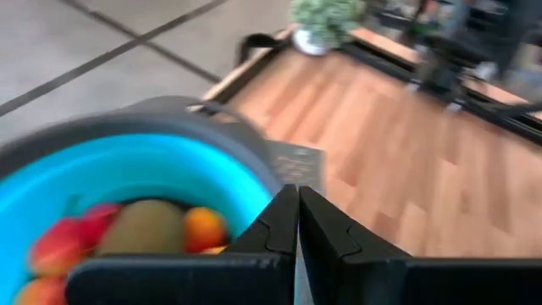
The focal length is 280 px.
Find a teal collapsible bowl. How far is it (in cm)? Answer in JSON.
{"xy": [147, 151], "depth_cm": 19.8}
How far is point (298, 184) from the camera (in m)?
0.273
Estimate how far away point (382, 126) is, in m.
0.563
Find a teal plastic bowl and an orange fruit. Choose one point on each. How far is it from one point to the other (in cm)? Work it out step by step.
Teal plastic bowl: pixel (119, 168), depth ≈ 19.7 cm
Orange fruit: pixel (204, 224), depth ≈ 19.8 cm
Offset across the image ≈ 7.3 cm
Depth offset = 19.8 - 19.7 = 0.1 cm
Total distance = √(offset across the image² + depth offset²) = √(7.3² + 0.1²) = 7.3 cm
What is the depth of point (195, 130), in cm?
19.0
